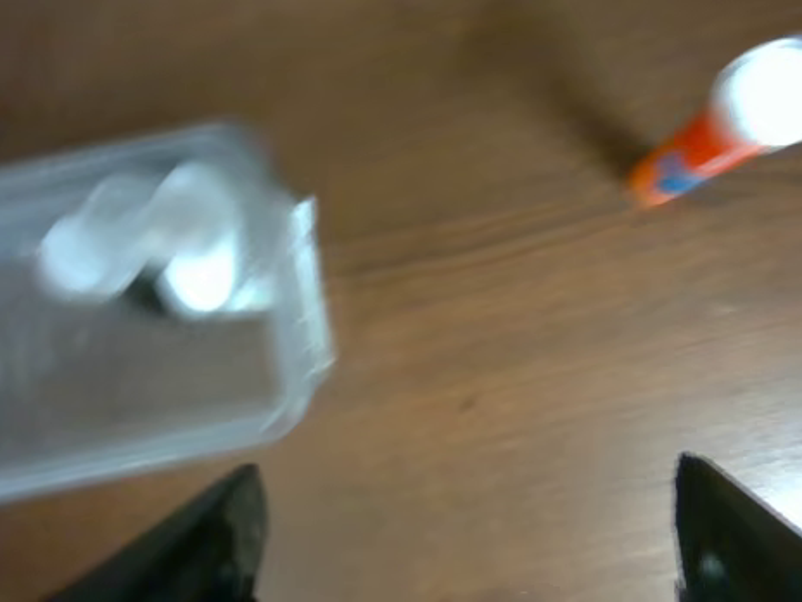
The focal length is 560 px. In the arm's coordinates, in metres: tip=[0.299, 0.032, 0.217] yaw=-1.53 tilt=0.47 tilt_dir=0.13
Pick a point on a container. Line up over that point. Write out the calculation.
Container: pixel (85, 377)
Where the gripper would land: (469, 366)
Gap right in the picture ≈ -0.229 m
Gap up in the picture ≈ -0.009 m
Picture right, in the arm's axes = (cos(yaw), sin(yaw)) = (cos(-1.53), sin(-1.53)) = (0.041, -0.999)
Picture up, in the arm's axes = (-sin(yaw), cos(yaw)) = (0.999, 0.041)
Move = gap right · picture right + gap up · picture up = -0.229 · (0.041, -0.999) + (-0.009) · (0.999, 0.041) = (-0.018, 0.228) m
Target = tip + move = (0.299, 0.032) + (-0.018, 0.228) = (0.281, 0.260) m
Distance to move = √((-0.018)² + 0.228²) = 0.229 m
Lined up to begin with (within 0.02 m)? 0.229 ≥ 0.02, so no
